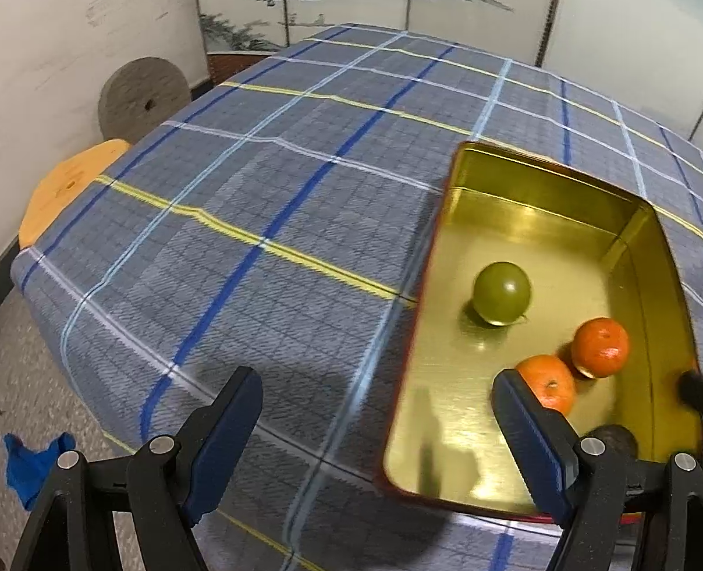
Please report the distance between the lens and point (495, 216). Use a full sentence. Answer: From the lens, point (495, 216) is about 25.8 centimeters away.
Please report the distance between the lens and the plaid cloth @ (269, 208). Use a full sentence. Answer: From the lens, the plaid cloth @ (269, 208) is about 26.7 centimeters away.
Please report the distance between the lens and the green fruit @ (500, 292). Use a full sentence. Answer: From the lens, the green fruit @ (500, 292) is about 18.6 centimeters away.
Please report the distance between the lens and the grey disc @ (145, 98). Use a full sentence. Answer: From the lens, the grey disc @ (145, 98) is about 116.9 centimeters away.
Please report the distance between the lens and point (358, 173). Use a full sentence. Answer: From the lens, point (358, 173) is about 29.0 centimeters away.
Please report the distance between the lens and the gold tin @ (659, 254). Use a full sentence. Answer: From the lens, the gold tin @ (659, 254) is about 19.0 centimeters away.
